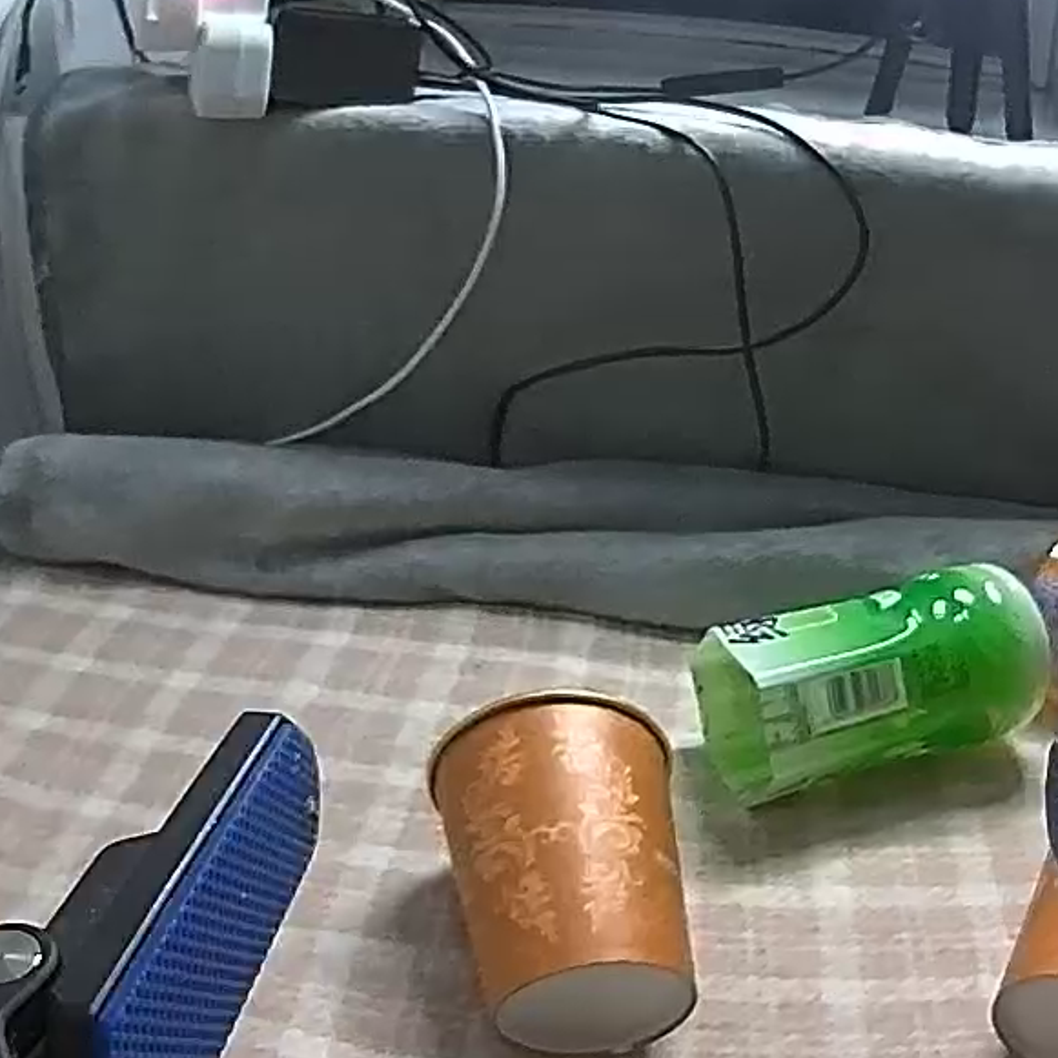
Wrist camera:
Input: Would the green bottle near [933, 665] be narrow enough to fit between fingers spread 13 centimeters apart?
Output: Yes
Input: To bring the green bottle near [933, 665] to the orange paper cup near [547, 789], is the motion to the right or to the left in the image?
Output: Left
